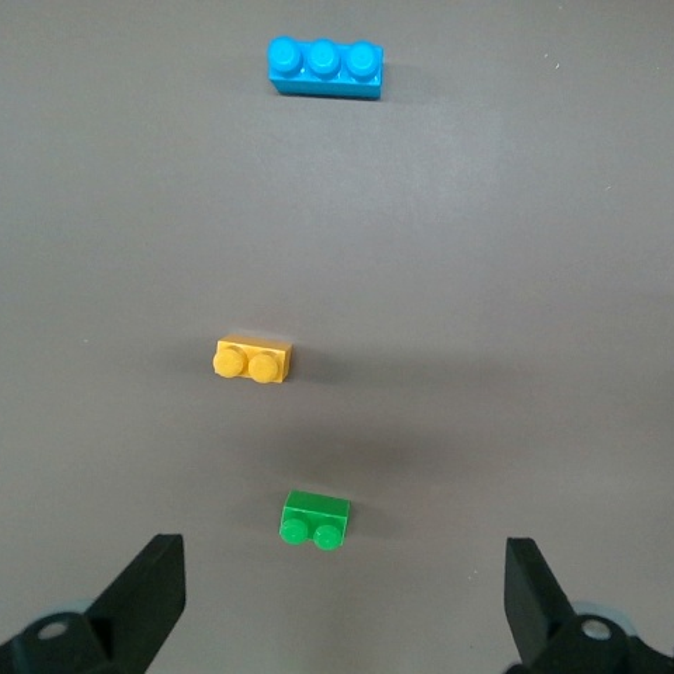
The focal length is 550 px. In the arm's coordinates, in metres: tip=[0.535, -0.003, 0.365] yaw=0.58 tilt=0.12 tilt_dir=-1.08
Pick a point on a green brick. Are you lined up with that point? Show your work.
Green brick: at (315, 518)
Going straight down, the gripper lands at: (375, 328)
Error right in the picture ≈ -0.060 m
Error up in the picture ≈ -0.178 m
Picture right, in the arm's axes = (cos(yaw), sin(yaw)) = (cos(0.58), sin(0.58)) = (0.836, 0.548)
Picture up, in the arm's axes = (-sin(yaw), cos(yaw)) = (-0.548, 0.836)
Move = error right * picture right + error up * picture up = -0.060 * (0.836, 0.548) + (-0.178) * (-0.548, 0.836) = (0.047, -0.182) m
Goal = tip + move = (0.535, -0.003) + (0.047, -0.182) = (0.582, -0.185) m
Length of the move = sqrt(0.047^2 + (-0.182)^2) = 0.188 m
Lined up (within 0.02 m)? 0.188 >= 0.02, so no
